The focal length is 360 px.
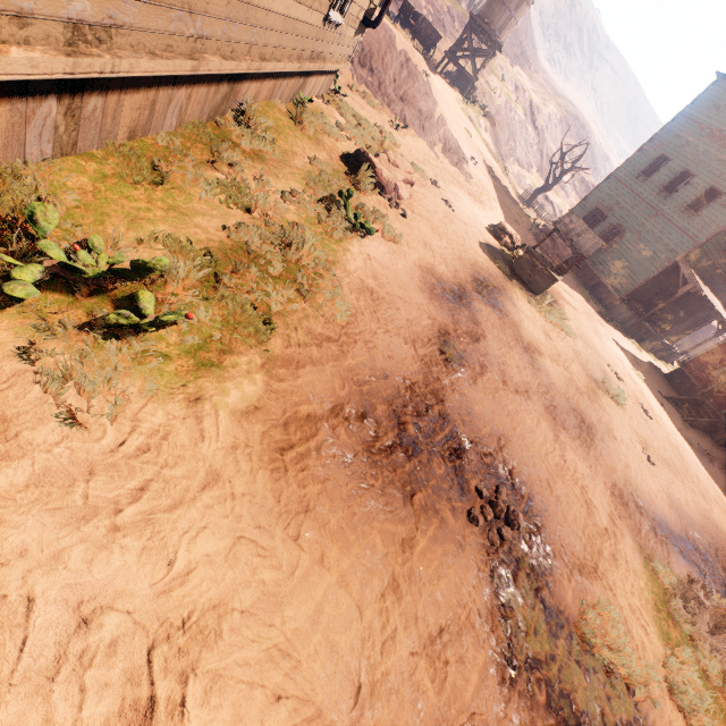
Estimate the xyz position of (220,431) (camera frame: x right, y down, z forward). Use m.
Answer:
(-1.07, 0.51, 2.72)

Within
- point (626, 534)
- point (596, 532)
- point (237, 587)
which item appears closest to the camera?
point (237, 587)

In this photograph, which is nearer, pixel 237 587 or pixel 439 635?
pixel 237 587

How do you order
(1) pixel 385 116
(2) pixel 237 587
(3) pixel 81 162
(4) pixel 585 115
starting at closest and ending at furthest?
1. (2) pixel 237 587
2. (3) pixel 81 162
3. (1) pixel 385 116
4. (4) pixel 585 115

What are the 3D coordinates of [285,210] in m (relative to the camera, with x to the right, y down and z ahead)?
(-1.15, -2.25, 5.36)

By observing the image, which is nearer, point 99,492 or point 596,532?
point 99,492

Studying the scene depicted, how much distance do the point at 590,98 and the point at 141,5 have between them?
107 m

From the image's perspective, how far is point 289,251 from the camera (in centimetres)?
465

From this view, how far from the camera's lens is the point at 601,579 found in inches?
181

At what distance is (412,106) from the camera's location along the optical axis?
53.0 feet

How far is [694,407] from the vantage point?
15680 mm

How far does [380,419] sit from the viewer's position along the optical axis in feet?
12.8

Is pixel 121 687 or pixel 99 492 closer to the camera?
pixel 121 687

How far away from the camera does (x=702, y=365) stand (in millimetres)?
17766

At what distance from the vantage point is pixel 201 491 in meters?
2.41

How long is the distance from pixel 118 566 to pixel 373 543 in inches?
69.6

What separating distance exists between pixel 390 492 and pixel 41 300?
3.10 m

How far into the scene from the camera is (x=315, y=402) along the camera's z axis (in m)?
3.50

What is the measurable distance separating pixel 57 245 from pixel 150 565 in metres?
2.29

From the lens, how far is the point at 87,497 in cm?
202

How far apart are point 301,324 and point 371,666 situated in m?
3.01

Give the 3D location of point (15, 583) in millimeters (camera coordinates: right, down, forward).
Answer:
(-1618, 1027, 1689)

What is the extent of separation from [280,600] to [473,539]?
2.14 metres
